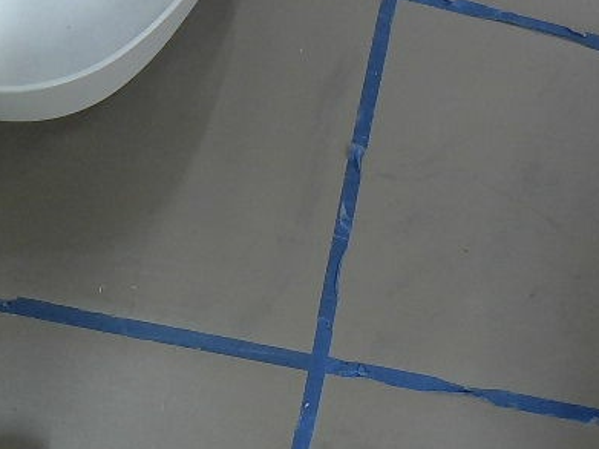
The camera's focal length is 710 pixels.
The distance from the surface at <103, 216> to the surface at <75, 420> is 4.6 inches.
The camera is separated from the surface at <75, 420> by 15.8 inches.
The range from the camera to the surface at <103, 216> is 16.5 inches.
The surface at <406, 29> has a depth from the camera of 17.8 inches.
From the lens, the surface at <198, 150> is about 17.0 inches away.
Along the camera's viewing axis, the surface at <39, 363> is 15.9 inches out.
From where the picture was taken, the surface at <297, 75> is about 17.4 inches away.
